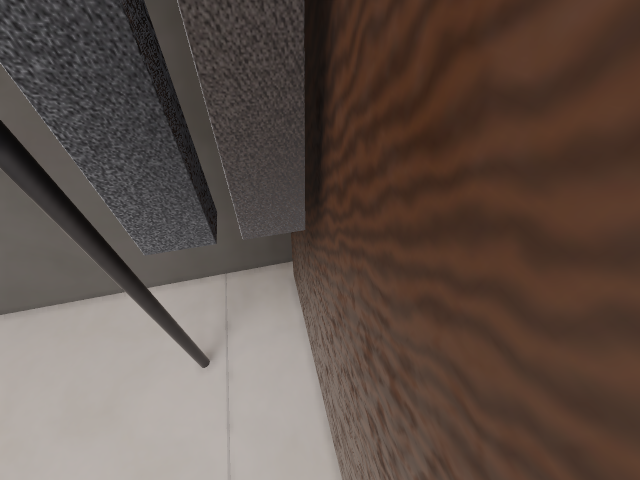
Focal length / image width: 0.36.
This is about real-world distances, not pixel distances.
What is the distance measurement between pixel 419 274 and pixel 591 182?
0.133 metres

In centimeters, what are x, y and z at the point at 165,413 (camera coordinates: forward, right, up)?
(103.8, -64.4, -72.3)

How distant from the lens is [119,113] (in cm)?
30.2

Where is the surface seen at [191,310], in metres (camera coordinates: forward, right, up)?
(1.351, -0.697, -0.382)

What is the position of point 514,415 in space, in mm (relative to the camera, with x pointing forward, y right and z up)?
(145, 113, -102)

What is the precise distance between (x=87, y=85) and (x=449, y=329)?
17.22 inches

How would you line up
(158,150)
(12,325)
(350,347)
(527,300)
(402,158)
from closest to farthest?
(527,300) → (402,158) → (158,150) → (350,347) → (12,325)

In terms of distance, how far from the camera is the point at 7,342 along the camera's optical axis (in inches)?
47.32

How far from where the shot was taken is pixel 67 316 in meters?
1.301

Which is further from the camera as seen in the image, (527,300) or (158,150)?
(158,150)

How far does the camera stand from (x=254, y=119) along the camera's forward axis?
1.136 ft

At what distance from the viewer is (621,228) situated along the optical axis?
89 mm

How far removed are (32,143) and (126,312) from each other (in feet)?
2.881

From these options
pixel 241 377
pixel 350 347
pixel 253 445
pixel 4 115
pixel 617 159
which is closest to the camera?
pixel 617 159

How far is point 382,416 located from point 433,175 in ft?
1.191

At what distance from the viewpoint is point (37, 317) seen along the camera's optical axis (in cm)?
129.1

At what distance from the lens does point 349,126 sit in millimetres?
311

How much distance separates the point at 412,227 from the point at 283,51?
263 mm

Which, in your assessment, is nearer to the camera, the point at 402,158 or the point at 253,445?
the point at 402,158

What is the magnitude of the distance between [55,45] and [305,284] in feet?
2.907

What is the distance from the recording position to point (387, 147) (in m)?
0.232

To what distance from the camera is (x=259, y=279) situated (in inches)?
59.15
